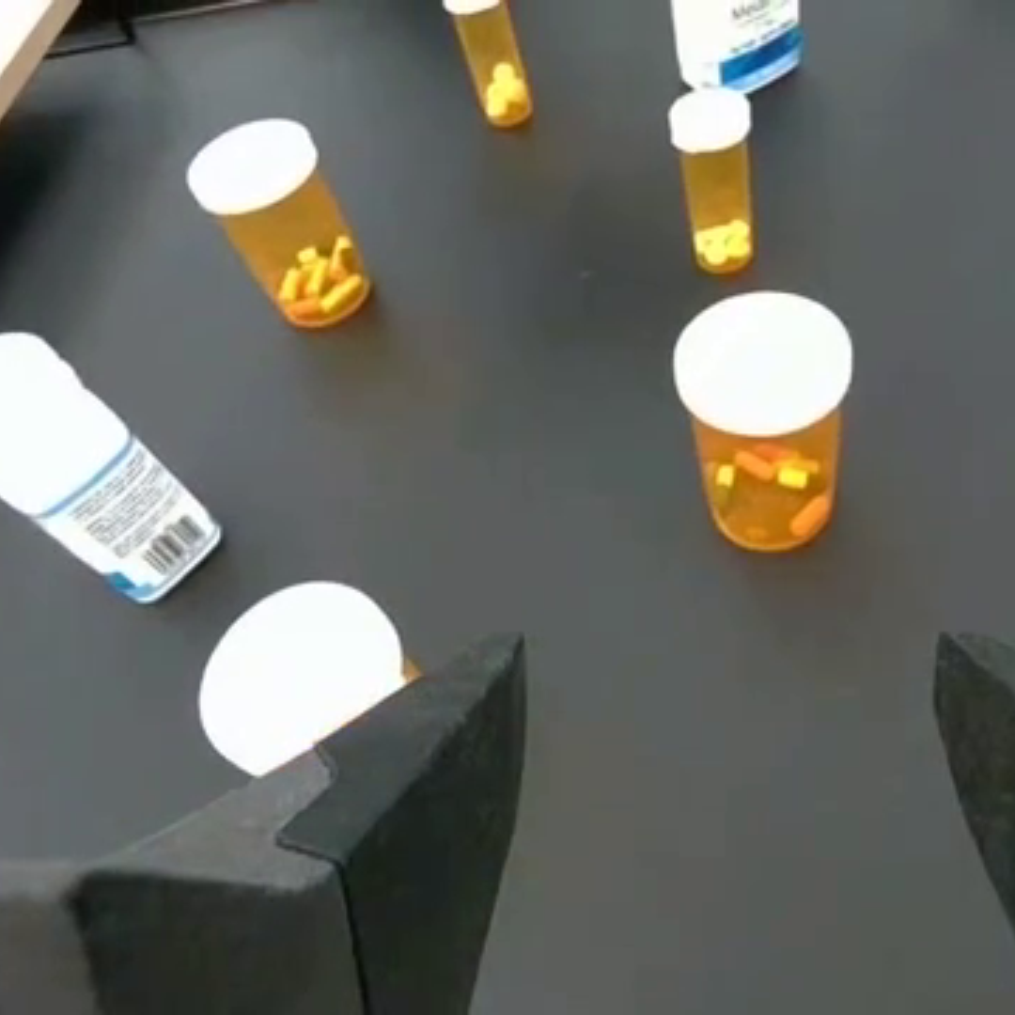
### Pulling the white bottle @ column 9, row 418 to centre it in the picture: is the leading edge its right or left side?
Right.

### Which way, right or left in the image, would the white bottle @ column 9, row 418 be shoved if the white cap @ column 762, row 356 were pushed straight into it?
Left.

